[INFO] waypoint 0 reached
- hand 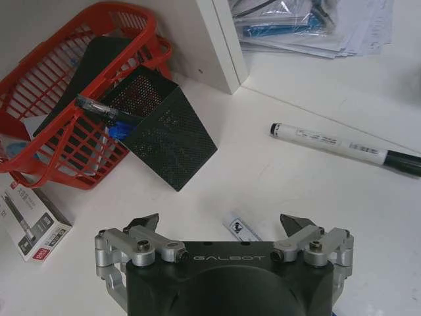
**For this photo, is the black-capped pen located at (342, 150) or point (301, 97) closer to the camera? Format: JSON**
{"answer": "black-capped pen located at (342, 150)"}

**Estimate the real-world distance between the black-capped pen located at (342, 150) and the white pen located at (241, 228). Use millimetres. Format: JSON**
{"answer_mm": 117}

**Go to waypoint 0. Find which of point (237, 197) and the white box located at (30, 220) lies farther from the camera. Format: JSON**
{"answer": "white box located at (30, 220)"}

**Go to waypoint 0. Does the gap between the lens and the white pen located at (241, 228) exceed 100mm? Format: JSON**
{"answer": true}

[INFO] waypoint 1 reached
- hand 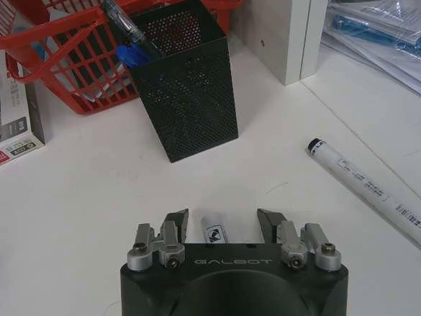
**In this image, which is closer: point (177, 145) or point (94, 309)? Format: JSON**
{"answer": "point (94, 309)"}

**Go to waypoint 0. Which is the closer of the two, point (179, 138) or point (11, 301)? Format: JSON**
{"answer": "point (179, 138)"}

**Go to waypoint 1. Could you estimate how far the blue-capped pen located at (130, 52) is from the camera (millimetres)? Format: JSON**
{"answer_mm": 162}

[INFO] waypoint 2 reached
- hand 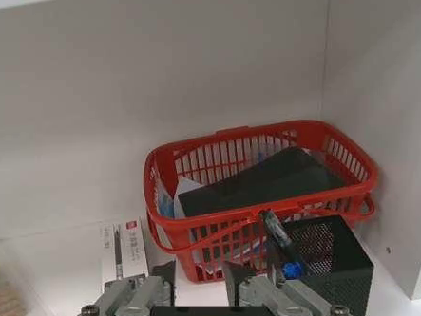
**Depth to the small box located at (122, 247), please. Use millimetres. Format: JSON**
{"answer_mm": 440}

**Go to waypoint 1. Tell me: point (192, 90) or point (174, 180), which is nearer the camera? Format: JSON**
{"answer": "point (192, 90)"}

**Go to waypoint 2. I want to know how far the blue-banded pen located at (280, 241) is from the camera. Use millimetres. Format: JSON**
{"answer_mm": 312}

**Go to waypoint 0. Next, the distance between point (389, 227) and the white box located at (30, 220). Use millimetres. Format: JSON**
{"answer_mm": 377}

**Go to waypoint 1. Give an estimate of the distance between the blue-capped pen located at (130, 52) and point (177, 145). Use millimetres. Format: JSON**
{"answer_mm": 92}

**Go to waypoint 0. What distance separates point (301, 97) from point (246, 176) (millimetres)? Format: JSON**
{"answer_mm": 114}

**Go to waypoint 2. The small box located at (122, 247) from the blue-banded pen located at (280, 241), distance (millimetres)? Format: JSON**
{"answer_mm": 213}

